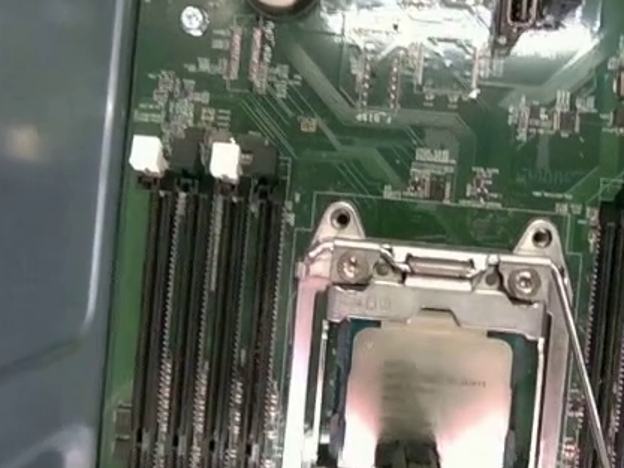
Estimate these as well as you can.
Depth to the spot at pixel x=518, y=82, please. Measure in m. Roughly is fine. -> Roughly 0.16 metres from the viewpoint.
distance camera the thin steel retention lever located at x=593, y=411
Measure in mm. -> Looks like 157 millimetres.
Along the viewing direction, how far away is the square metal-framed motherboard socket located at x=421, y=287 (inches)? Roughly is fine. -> The depth is 6 inches.
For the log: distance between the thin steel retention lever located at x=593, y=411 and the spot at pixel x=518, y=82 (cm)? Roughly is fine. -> Best guess: 9 centimetres.
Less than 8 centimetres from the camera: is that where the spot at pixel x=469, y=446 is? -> No.
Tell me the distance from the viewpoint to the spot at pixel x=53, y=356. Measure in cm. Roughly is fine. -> Around 15 centimetres.
